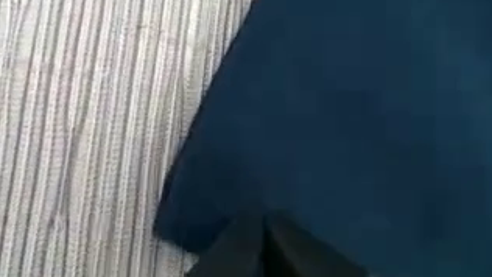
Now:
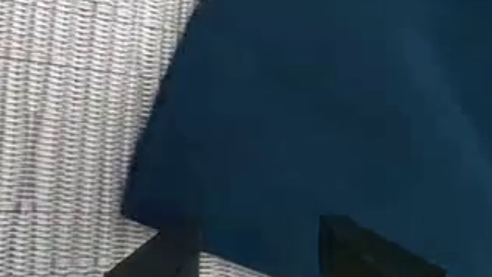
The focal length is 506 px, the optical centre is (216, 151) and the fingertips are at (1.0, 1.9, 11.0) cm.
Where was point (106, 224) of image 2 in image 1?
[137, 245]
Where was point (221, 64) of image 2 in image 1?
[266, 85]
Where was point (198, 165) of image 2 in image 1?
[236, 187]
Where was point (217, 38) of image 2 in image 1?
[262, 59]
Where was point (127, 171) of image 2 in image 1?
[160, 190]
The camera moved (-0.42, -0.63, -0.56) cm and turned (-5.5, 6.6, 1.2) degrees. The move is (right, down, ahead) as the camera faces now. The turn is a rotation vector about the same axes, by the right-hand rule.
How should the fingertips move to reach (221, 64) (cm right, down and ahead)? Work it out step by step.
Match in image 1: (266, 85)
Lens distortion: small
Without the rotation = (266, 85) rotated by (5.5, -6.6, -1.2) degrees = (206, 35)
Parallax in y = 35 - 64 = -29 px
Pixels from centre = 35 - 151 = -116 px
Depth = (focal length * move down - pixels from centre * move ahead) / parallax = (506 * (-0.63) - (-116) * (-0.56)) / (-29) = (-318.78 - 64.96) / (-29) = -383.74 / (-29) = 13.2 cm
Right of the camera = (x - centre x) * depth / focal length = (221 - 216) * 13.2 / 506 = 0.1 cm
Down from the camera = (y - centre y) * depth / focal length = (64 - 151) * 13.2 / 506 = -2.3 cm
From the fingertips = (right, down, depth) - fingertips = (0.1, -2.3, 13.2) - (1.0, 1.9, 11.0) = (-0.9, -4.2, 2.2) cm
Between the fingers? no
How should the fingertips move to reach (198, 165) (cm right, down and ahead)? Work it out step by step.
Match in image 1: (236, 187)
Lens distortion: small
Without the rotation = (236, 187) rotated by (5.5, -6.6, -1.2) degrees = (178, 139)
Parallax in y = 139 - 165 = -26 px
Pixels from centre = 139 - 151 = -12 px
Depth = (focal length * move down - pixels from centre * move ahead) / parallax = (506 * (-0.63) - (-12) * (-0.56)) / (-26) = (-318.78 - 6.72) / (-26) = -325.5 / (-26) = 12.5 cm
Right of the camera = (x - centre x) * depth / focal length = (198 - 216) * 12.5 / 506 = -0.4 cm
Down from the camera = (y - centre y) * depth / focal length = (165 - 151) * 12.5 / 506 = 0.3 cm
From the fingertips = (right, down, depth) - fingertips = (-0.4, 0.3, 12.5) - (1.0, 1.9, 11.0) = (-1.4, -1.6, 1.5) cm
Between the fingers? no
